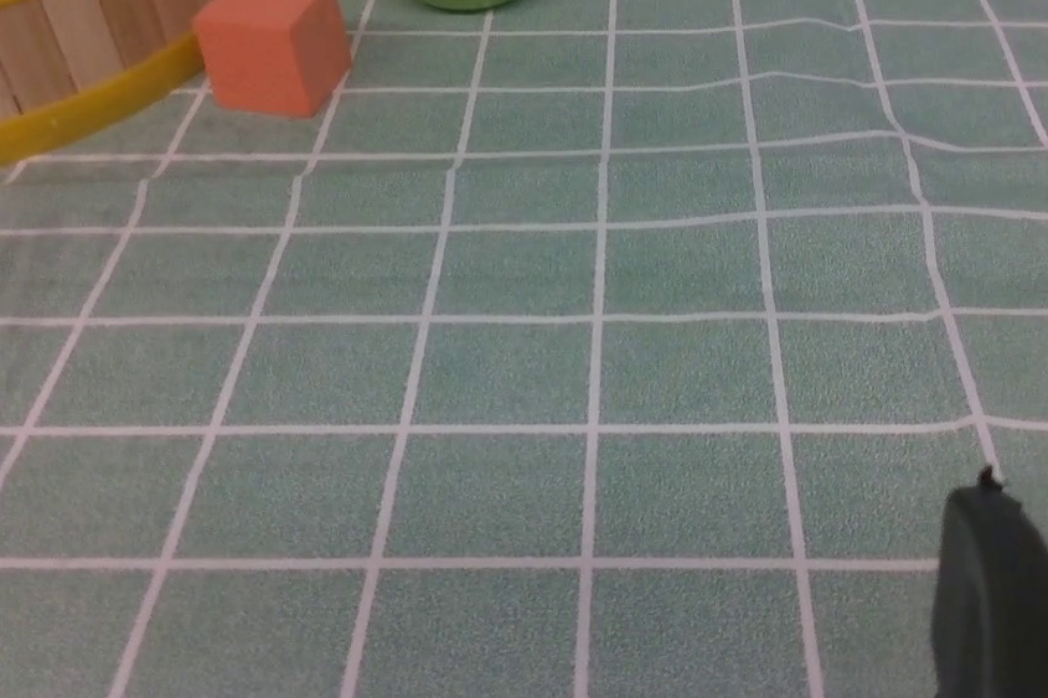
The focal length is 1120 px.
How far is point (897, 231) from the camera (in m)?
0.333
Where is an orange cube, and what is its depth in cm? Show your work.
Pixel: (270, 26)
Opposite edges: (197, 37), (348, 49)
Apparent span = √((348 - 197)² + (49 - 37)²) = 151 px
Actual span ≈ 5.2 cm
Distance from the camera = focal length · actual span / apparent span = 1120 · 5.2 / 151 = 38.6 cm
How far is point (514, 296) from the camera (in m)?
0.324
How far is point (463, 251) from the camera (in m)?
0.341
